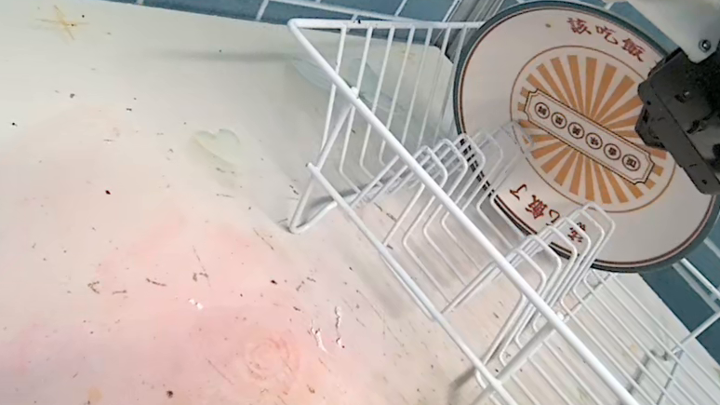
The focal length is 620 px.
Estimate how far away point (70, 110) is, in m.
0.382
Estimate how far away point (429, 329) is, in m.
0.410
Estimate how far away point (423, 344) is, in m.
0.396
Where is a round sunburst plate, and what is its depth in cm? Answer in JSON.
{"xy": [551, 67], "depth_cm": 45.0}
